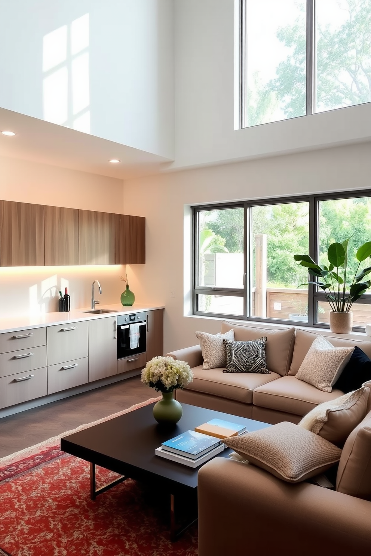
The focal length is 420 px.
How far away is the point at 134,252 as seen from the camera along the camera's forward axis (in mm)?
5797

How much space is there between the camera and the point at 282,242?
4852 mm

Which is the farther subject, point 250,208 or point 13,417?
point 250,208

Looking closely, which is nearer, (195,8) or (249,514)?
(249,514)

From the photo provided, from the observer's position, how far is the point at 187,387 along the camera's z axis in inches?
152

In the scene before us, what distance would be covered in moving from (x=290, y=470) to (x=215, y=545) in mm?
486

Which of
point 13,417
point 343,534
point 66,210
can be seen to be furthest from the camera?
point 66,210

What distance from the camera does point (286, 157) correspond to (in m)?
4.59

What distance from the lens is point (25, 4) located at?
3504 mm

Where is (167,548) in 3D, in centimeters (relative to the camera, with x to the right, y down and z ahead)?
(-9, 139, 217)

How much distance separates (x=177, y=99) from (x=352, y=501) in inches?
191

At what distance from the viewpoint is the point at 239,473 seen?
167 cm

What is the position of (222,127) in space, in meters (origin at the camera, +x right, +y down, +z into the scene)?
(0.43, -1.73, 4.88)

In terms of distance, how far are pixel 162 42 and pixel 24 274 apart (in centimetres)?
321

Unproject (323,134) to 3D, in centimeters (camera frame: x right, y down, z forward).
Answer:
(135, -141, 416)

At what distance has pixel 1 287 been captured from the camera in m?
4.62

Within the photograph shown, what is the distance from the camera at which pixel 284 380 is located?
3580mm

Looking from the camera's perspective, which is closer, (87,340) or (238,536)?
(238,536)

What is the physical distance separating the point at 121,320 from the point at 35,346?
1.19 metres

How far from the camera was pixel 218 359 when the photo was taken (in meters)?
4.00

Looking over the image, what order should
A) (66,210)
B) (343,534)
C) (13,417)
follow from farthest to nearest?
(66,210), (13,417), (343,534)

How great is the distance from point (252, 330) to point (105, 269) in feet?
8.31

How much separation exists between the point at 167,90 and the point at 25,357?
3497mm
